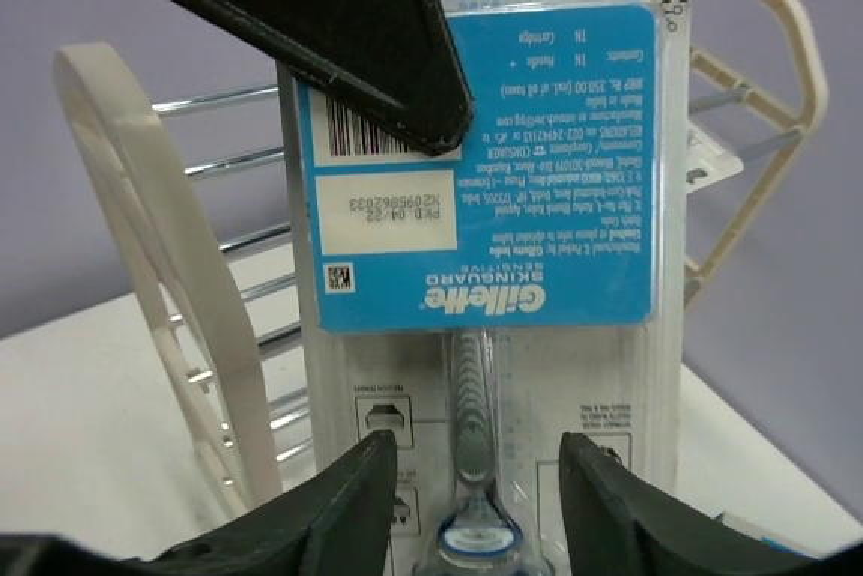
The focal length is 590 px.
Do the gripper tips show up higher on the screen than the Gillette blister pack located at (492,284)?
Nope
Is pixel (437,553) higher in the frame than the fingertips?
Nope
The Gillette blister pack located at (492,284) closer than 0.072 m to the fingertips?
Yep
